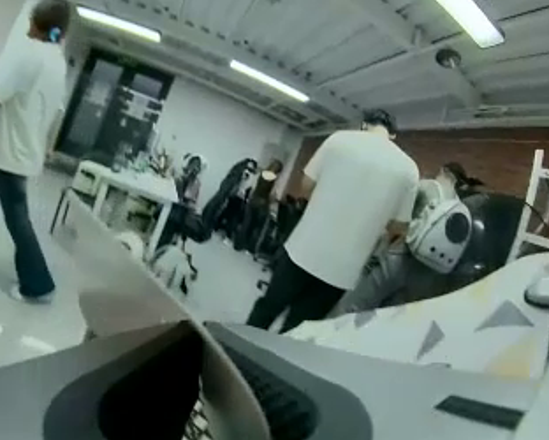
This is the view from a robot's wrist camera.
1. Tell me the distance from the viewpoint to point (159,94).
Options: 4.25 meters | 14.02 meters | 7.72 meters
4.25 meters
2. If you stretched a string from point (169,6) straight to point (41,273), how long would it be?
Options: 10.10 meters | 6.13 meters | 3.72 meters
3.72 meters
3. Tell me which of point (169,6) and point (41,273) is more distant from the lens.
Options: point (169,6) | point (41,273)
point (169,6)
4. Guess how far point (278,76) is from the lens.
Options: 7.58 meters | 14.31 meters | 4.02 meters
4.02 meters
